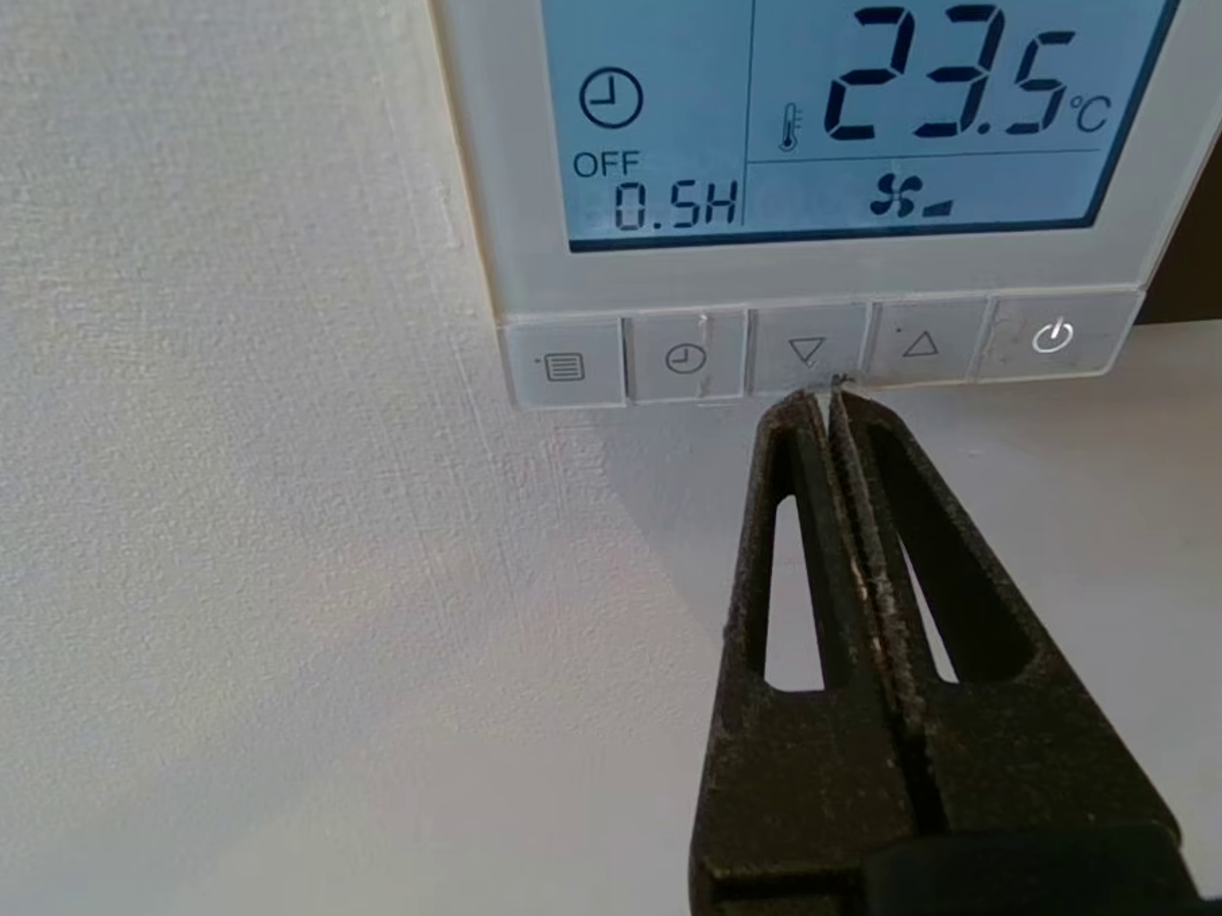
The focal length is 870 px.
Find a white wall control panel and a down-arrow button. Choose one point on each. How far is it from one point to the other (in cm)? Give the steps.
White wall control panel: at (825, 275), depth ≈ 10.3 cm
Down-arrow button: at (805, 349), depth ≈ 11.1 cm
Difference across the image ≈ 0.8 cm
Depth difference = 11.1 - 10.3 = 0.8 cm
Total distance = sqrt(difference across the image^2 + depth difference^2) = sqrt(0.8^2 + 0.8^2) = 1.1 cm
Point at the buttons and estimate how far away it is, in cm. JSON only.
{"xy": [685, 360], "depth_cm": 11.0}
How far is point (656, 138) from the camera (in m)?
0.088
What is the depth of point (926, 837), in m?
0.068
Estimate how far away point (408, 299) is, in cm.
12.1
